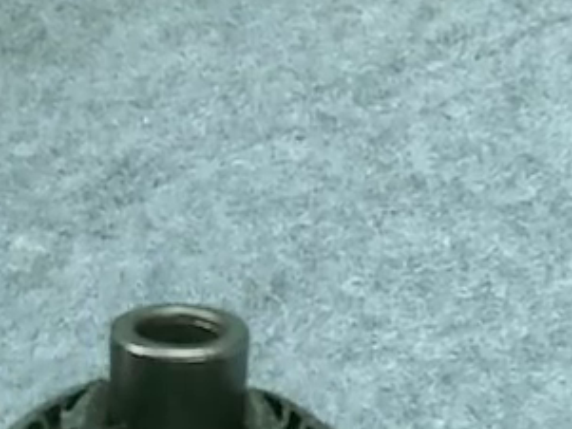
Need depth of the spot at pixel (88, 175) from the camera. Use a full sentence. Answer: The spot at pixel (88, 175) appears at a camera distance of 22.3cm.
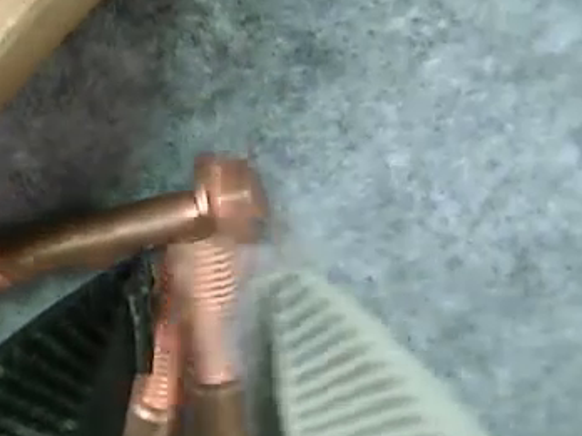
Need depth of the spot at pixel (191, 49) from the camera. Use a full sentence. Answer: The spot at pixel (191, 49) appears at a camera distance of 12.7cm.
